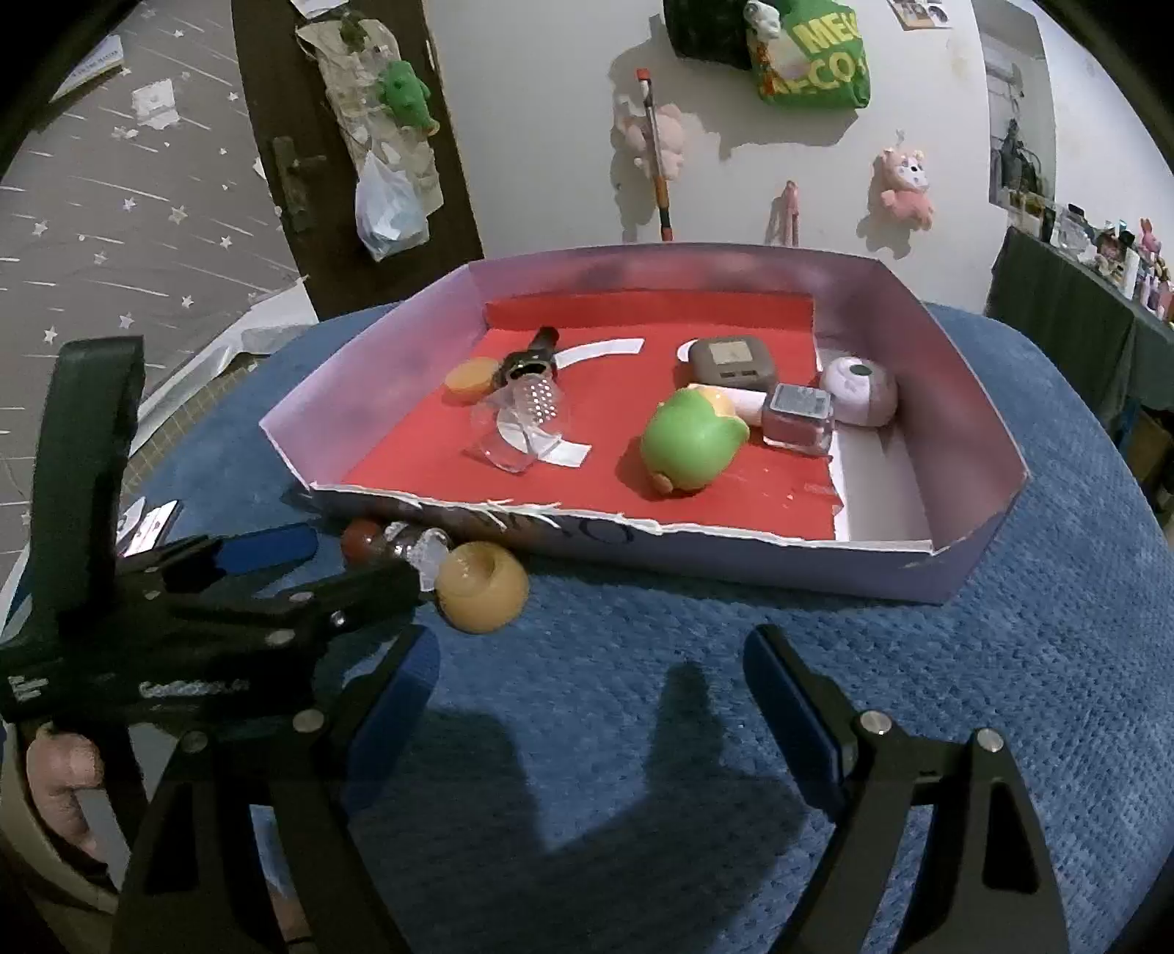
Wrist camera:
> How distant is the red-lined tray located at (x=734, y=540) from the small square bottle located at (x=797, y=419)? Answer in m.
0.093 m
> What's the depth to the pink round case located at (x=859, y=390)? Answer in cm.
19.4 cm
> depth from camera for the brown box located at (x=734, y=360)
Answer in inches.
9.1 in
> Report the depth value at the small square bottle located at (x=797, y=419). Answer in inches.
7.4 in
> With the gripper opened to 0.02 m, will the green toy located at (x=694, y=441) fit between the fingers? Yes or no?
no
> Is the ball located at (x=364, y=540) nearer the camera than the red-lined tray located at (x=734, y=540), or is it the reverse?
the red-lined tray
